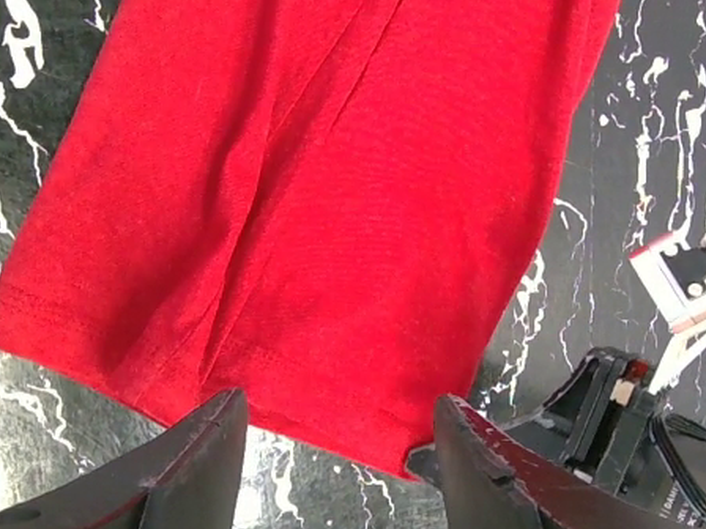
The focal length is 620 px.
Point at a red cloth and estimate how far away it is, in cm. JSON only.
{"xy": [290, 210], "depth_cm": 28.7}
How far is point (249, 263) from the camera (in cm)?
27.3
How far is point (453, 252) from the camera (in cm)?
33.2
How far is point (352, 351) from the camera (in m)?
0.32
